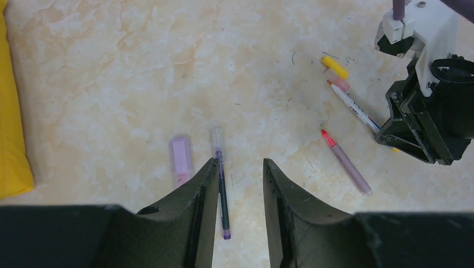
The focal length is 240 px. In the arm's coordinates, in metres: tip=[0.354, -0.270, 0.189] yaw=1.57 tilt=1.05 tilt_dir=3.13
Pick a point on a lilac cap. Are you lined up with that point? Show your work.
Lilac cap: at (181, 158)
Going straight down, the gripper lands at: (238, 172)
Error right in the picture ≈ -0.070 m
Error up in the picture ≈ 0.016 m
Picture right, in the arm's axes = (cos(yaw), sin(yaw)) = (cos(1.57), sin(1.57)) = (0.001, 1.000)
Picture up, in the arm's axes = (-sin(yaw), cos(yaw)) = (-1.000, 0.001)
Move = error right × picture right + error up × picture up = -0.070 × (0.001, 1.000) + 0.016 × (-1.000, 0.001) = (-0.016, -0.070) m
Goal = tip + move = (0.354, -0.270) + (-0.016, -0.070) = (0.338, -0.340) m
Length of the move = √((-0.016)² + (-0.070)²) = 0.072 m
Lined up (within 0.02 m)? 0.072 ≥ 0.02, so no
